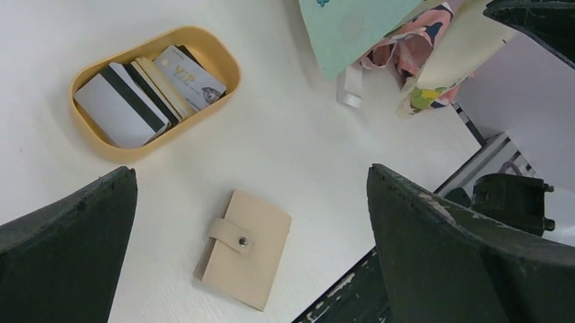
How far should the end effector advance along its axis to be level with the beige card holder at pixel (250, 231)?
about 96 millimetres

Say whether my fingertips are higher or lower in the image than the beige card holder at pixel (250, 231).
higher

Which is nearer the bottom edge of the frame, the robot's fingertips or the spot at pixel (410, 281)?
the spot at pixel (410, 281)

